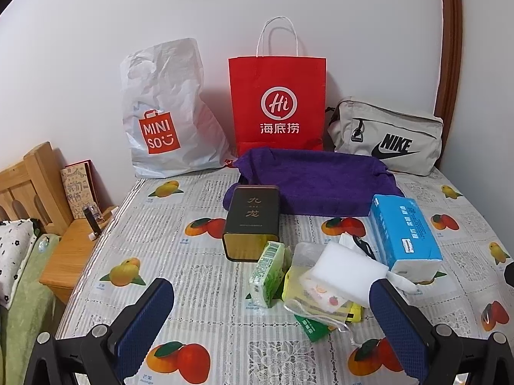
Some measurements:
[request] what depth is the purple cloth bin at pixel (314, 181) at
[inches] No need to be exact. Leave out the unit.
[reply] 21
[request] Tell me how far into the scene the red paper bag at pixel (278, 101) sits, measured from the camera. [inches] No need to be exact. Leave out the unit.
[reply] 20
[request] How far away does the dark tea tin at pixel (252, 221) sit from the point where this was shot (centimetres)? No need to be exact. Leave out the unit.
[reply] 33
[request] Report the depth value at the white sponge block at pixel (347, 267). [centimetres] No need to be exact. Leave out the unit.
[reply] 25
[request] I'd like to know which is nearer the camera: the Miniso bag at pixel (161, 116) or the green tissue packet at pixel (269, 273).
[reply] green tissue packet
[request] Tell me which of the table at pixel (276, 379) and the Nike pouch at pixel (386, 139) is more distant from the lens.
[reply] Nike pouch
